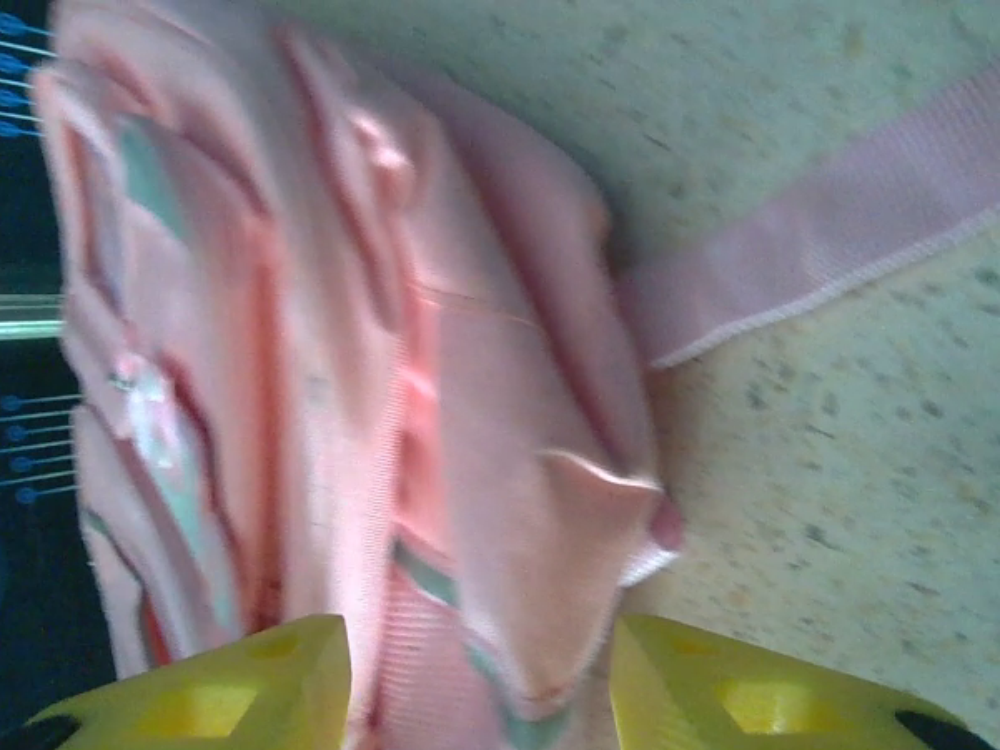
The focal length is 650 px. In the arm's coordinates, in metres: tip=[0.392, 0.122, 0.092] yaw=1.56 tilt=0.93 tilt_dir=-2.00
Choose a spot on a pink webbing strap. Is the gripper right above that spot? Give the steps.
Pink webbing strap: at (912, 190)
Where the gripper would land: (770, 524)
Offset right in the picture: about 0.023 m
Offset up in the picture: about 0.069 m
Picture right, in the arm's axes = (cos(yaw), sin(yaw)) = (cos(1.56), sin(1.56)) = (0.011, 1.000)
Picture up, in the arm's axes = (-sin(yaw), cos(yaw)) = (-1.000, 0.011)
Move = offset right * picture right + offset up * picture up = 0.023 * (0.011, 1.000) + 0.069 * (-1.000, 0.011) = (-0.069, 0.024) m
Target = tip + move = (0.392, 0.122) + (-0.069, 0.024) = (0.323, 0.146) m
Length of the move = sqrt((-0.069)^2 + 0.024^2) = 0.073 m
Lined up (within 0.02 m)? 0.073 >= 0.02, so no
